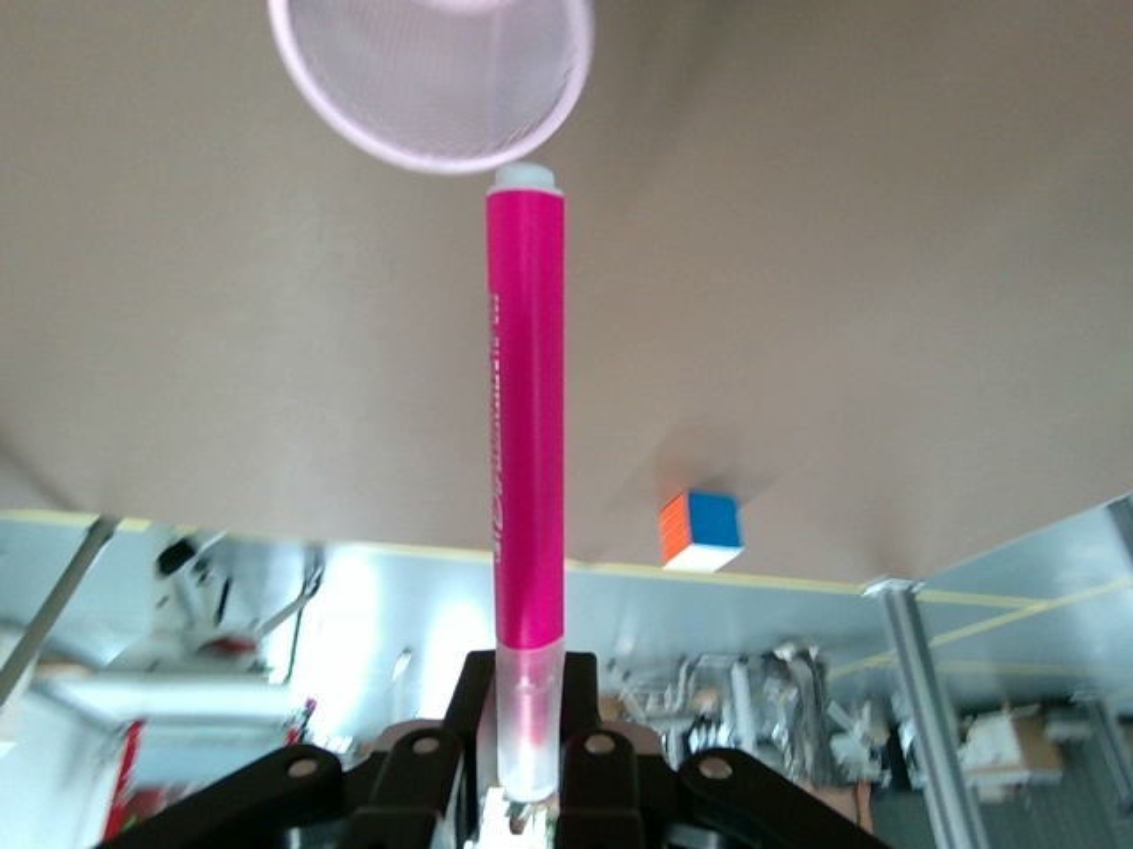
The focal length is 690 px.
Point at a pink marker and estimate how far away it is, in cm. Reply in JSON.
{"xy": [526, 444], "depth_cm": 12.5}
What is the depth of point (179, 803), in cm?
10.2
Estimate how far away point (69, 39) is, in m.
0.28
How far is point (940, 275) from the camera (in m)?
0.43
